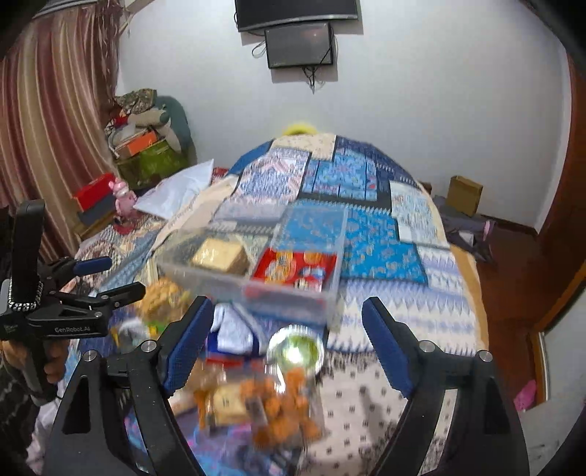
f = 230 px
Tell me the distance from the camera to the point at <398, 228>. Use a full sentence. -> The distance from the camera to the point at <398, 228> comes out to 40.7 cm.
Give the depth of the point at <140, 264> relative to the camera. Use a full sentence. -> The z-distance from the camera to the point at <140, 264> is 45.5 cm.
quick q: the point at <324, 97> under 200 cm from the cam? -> Yes.
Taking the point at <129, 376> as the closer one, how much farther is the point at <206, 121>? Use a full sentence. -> Depth-wise, the point at <206, 121> exceeds the point at <129, 376> by 140.7 cm.
